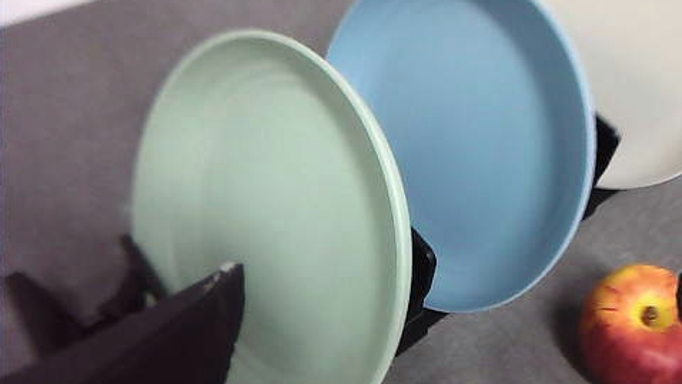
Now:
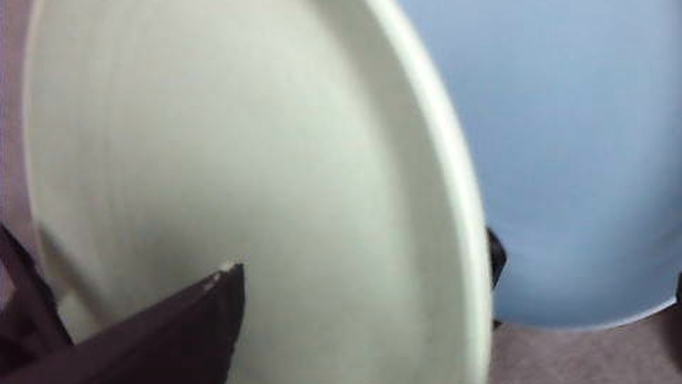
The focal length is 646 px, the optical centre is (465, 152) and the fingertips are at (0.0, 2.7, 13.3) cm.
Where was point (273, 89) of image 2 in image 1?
[298, 155]
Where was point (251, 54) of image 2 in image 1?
[287, 135]
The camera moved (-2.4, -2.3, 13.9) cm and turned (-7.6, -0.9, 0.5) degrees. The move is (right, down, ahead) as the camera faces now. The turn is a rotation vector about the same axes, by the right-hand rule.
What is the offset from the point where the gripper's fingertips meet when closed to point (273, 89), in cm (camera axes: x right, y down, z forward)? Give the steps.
Same point in image 1: (298, 155)
Lens distortion: small
Without the rotation = (298, 155) rotated by (7.6, 0.9, -0.5) degrees = (307, 70)
Disparity in x = 307 - 273 = 34 px
Pixels from centre = 307 - 465 = -158 px
Depth = (focal length × move right - pixels from centre × move ahead) / disparity = (646 × (-2.4) - (-158) × 13.9) / 34 = (-1550.4 - (-2196.2)) / 34 = 645.8 / 34 = 19.0 cm
Right of the camera = (x - centre x) × depth / focal length = (273 - 465) × 19.0 / 646 = -5.6 cm
Down from the camera = (y - centre y) × depth / focal length = (89 - 152) × 19.0 / 646 = -1.9 cm
From the fingertips = (right, down, depth) - fingertips = (-5.6, -1.9, 19.0) - (0.0, 2.7, 13.3) = (-5.6, -4.6, 5.7) cm
Between the fingers? no
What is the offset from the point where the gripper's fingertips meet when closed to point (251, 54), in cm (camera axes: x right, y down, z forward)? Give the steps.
Same point in image 1: (287, 135)
Lens distortion: small
Without the rotation = (287, 135) rotated by (7.6, 0.9, -0.5) degrees = (295, 50)
Disparity in x = 295 - 251 = 44 px
Pixels from centre = 295 - 465 = -170 px
Depth = (focal length × move right - pixels from centre × move ahead) / disparity = (646 × (-2.4) - (-170) × 13.9) / 44 = (-1550.4 - (-2363)) / 44 = 812.6 / 44 = 18.5 cm
Right of the camera = (x - centre x) × depth / focal length = (251 - 465) × 18.5 / 646 = -6.1 cm
Down from the camera = (y - centre y) × depth / focal length = (54 - 152) × 18.5 / 646 = -2.8 cm
From the fingertips = (right, down, depth) - fingertips = (-6.1, -2.8, 18.5) - (0.0, 2.7, 13.3) = (-6.1, -5.5, 5.2) cm
Between the fingers? no
